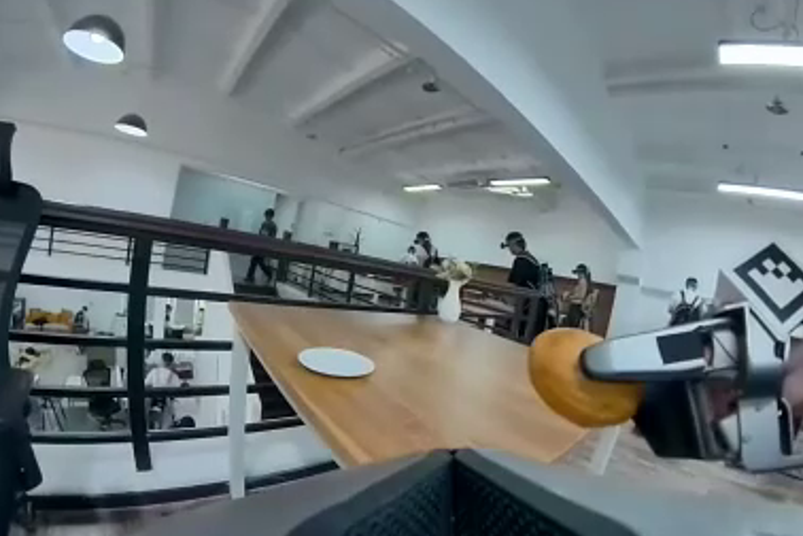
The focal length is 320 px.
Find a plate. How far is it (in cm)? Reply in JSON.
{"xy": [336, 362], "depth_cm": 63.3}
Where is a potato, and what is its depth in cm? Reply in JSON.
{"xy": [576, 375], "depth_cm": 21.4}
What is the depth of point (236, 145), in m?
5.22
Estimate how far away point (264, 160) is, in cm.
563.5
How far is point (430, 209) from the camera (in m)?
6.69
